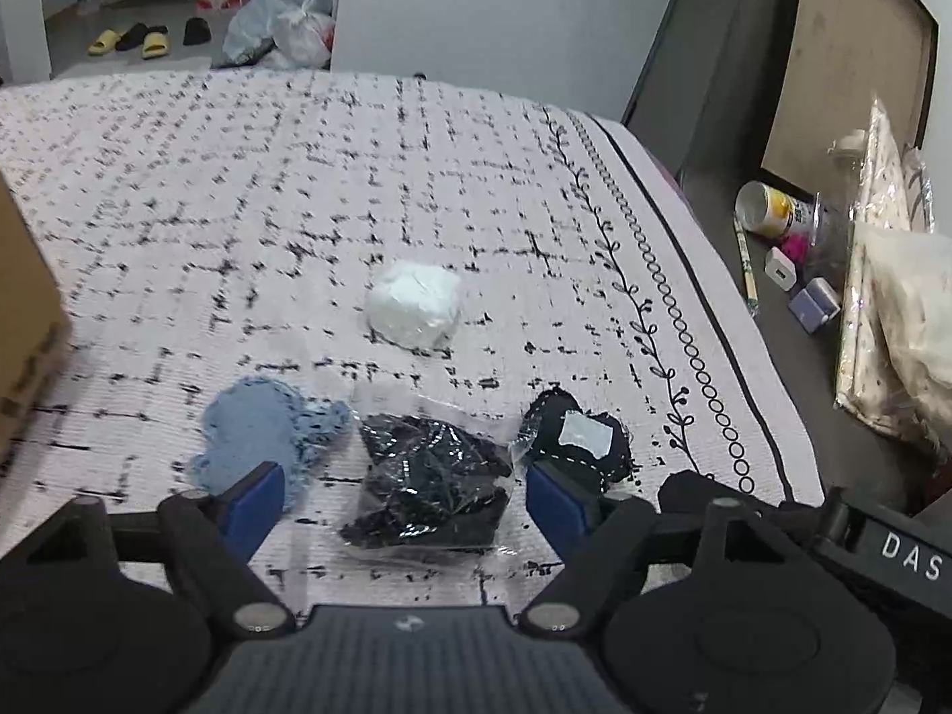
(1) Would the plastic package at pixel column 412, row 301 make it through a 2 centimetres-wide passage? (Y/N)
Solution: N.
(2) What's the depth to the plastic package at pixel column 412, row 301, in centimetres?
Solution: It's 24 centimetres away.
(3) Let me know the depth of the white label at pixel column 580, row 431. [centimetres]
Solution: It's roughly 21 centimetres from the lens.
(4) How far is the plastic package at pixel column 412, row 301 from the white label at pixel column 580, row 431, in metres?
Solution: approx 0.10 metres
